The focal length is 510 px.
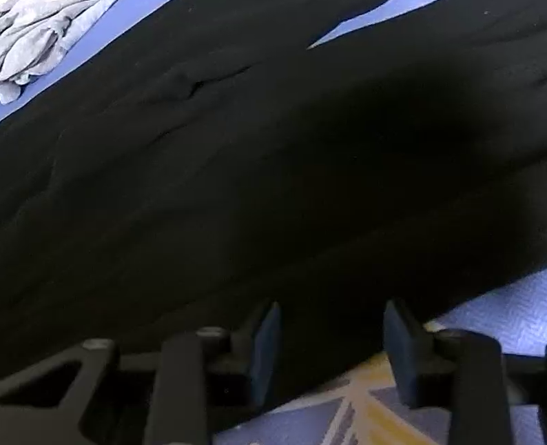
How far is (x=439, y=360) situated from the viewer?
9.1 centimetres

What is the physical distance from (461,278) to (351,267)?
4.0 centimetres

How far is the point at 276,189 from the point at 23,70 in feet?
1.531

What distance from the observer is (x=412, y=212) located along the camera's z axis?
0.648 feet

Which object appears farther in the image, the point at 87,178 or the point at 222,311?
the point at 87,178

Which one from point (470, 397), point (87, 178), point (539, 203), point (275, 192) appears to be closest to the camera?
point (470, 397)

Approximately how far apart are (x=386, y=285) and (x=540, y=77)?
126 millimetres

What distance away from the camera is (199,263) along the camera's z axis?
22.7cm

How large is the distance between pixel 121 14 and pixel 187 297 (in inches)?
18.00

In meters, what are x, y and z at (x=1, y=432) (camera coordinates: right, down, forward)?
(-0.039, 0.030, 0.060)

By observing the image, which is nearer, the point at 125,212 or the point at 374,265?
the point at 374,265

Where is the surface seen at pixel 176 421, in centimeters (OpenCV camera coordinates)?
(-1.4, 2.9, 6.9)

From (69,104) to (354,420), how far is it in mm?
331

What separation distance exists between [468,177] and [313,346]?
93 mm

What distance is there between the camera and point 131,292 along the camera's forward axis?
23.1 centimetres

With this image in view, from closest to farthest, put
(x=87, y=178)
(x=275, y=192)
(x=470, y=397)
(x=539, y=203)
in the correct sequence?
(x=470, y=397)
(x=539, y=203)
(x=275, y=192)
(x=87, y=178)

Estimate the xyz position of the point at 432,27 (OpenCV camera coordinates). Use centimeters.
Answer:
(8.7, -10.8, 25.9)

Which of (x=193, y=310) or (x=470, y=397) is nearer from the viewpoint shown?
(x=470, y=397)

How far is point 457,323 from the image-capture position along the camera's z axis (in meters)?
0.171

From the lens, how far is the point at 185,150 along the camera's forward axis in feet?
0.952

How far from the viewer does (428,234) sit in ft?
0.582

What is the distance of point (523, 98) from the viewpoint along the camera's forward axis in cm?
20.4

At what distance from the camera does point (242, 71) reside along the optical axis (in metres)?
0.301
